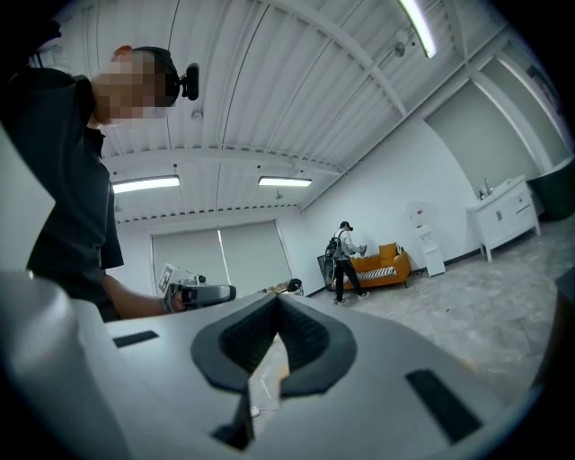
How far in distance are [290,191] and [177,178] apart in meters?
2.66

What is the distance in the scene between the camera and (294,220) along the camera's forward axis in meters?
4.38

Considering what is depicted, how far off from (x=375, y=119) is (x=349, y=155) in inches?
38.07

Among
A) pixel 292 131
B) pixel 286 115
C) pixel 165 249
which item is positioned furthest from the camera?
pixel 165 249

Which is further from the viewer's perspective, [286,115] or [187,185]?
[187,185]

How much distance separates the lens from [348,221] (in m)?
3.19

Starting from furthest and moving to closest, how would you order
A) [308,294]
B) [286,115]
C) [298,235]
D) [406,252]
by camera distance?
[298,235]
[308,294]
[406,252]
[286,115]

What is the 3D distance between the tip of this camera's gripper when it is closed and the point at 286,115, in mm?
2134

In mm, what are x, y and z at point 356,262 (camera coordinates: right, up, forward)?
(1831, -786, 2984)

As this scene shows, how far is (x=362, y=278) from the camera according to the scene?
2.37 meters

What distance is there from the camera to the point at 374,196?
100.44 inches

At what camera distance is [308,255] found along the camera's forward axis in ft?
13.43

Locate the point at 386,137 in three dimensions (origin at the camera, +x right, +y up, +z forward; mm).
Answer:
(2180, 1899, 2036)

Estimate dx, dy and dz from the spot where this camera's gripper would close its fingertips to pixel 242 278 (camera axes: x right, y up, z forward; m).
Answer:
(-0.959, -1.174, 3.139)

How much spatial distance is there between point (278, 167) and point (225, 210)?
1.84 meters

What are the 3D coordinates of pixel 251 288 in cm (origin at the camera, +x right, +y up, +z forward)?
(-74.5, -148.8, 324.9)

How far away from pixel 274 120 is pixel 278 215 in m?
2.82

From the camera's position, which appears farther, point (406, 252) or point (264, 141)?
point (406, 252)

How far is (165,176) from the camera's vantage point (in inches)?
55.92

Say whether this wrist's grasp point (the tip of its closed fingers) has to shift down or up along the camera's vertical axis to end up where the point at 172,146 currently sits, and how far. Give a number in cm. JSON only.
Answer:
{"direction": "up", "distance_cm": 116.5}

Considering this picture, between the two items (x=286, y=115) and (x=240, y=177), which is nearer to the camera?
(x=286, y=115)

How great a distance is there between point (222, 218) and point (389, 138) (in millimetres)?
4282

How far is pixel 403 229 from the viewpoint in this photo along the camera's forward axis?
209.8cm

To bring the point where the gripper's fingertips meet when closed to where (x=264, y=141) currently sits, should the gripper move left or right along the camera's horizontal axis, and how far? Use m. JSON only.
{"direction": "left", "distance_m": 0.234}

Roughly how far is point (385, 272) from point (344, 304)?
95.7 centimetres

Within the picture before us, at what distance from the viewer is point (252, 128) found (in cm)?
157.0

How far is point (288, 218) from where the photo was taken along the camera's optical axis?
14.176ft
